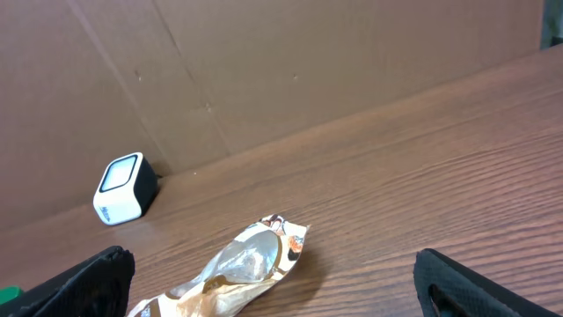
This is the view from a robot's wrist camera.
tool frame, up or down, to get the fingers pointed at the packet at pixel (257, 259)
down
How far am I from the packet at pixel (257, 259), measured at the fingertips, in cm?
19.1 centimetres
